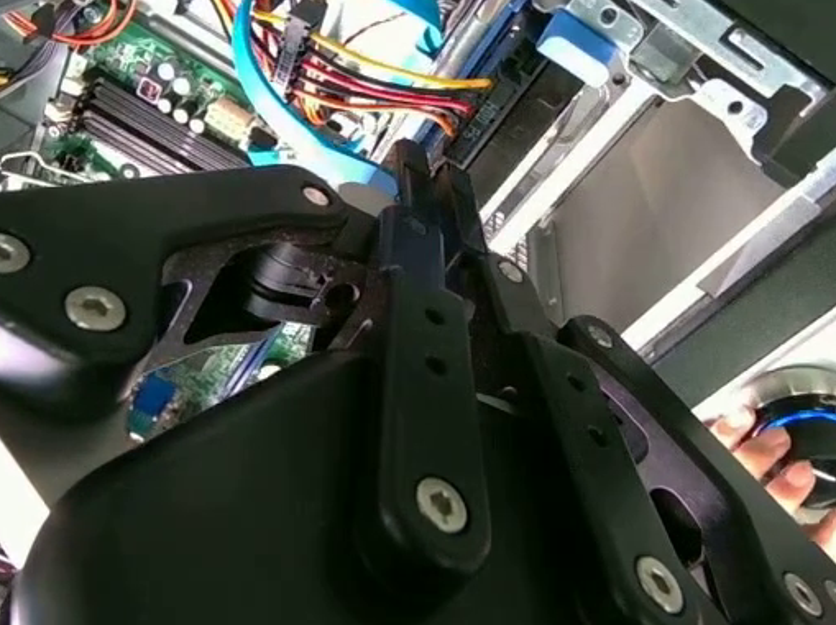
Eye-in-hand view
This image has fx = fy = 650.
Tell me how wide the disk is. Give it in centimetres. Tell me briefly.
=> Around 1.1 cm, I'd say.
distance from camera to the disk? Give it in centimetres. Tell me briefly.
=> Depth: 14.5 cm.
